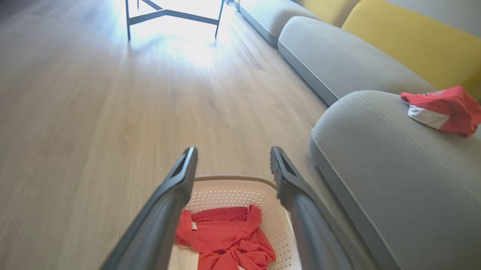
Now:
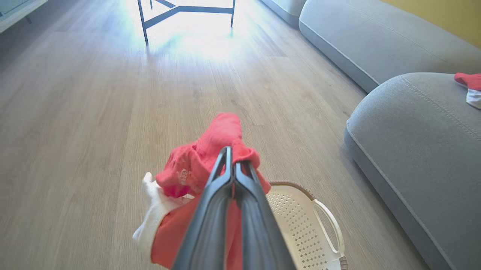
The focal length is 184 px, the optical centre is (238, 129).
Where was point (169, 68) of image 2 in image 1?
[149, 65]
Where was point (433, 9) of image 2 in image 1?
[391, 45]
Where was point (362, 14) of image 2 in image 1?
[332, 41]
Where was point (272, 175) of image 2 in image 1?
[241, 172]
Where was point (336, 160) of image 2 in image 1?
[301, 164]
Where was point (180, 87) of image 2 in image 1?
[158, 84]
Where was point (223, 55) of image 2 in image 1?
[204, 61]
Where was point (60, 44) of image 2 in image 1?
[35, 26]
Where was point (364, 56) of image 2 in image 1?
[331, 77]
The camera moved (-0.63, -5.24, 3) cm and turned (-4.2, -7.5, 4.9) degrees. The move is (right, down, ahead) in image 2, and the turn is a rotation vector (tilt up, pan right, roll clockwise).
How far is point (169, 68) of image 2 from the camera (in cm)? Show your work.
Match in image 1: (149, 65)
Lens distortion: small
Without the rotation = (149, 65) rotated by (4.2, 7.5, -4.9) degrees = (170, 60)
Parallax in y = 60 - 68 = -8 px, too small to triangulate
Depth by eye ≈ 96.9 cm
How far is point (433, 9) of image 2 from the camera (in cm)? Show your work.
Match in image 1: (391, 45)
Lens distortion: too large to triangulate
Depth by eye ≈ 109.0 cm
